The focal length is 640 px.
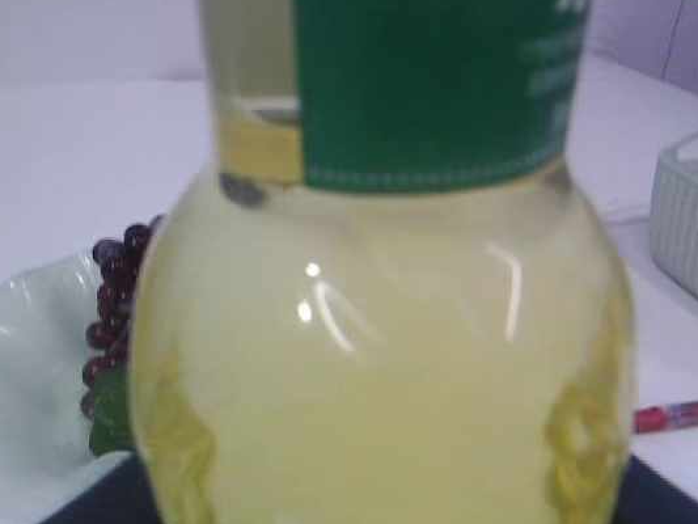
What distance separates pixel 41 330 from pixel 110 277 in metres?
0.064

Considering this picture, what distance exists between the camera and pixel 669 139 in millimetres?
802

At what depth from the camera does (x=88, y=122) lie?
81.3 centimetres

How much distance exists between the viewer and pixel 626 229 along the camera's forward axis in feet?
1.974

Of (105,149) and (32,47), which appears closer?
(105,149)

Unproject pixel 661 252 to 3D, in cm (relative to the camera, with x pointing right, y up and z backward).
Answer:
(25.8, 0.8, -52.7)

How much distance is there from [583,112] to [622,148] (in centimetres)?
12.6

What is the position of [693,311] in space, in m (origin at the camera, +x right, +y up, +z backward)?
(0.266, -0.038, -0.495)

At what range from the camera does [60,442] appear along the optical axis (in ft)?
1.240

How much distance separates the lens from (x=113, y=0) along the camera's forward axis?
0.876 meters

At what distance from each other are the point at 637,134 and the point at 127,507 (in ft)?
2.806

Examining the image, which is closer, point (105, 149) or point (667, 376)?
point (667, 376)

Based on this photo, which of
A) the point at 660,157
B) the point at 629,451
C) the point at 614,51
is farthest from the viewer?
the point at 614,51

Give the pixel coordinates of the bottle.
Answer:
[380,358]

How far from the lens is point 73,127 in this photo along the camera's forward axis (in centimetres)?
80.0

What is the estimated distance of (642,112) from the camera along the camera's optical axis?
0.887 meters

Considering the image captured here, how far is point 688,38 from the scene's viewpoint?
44.00 inches

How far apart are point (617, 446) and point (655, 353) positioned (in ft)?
0.347
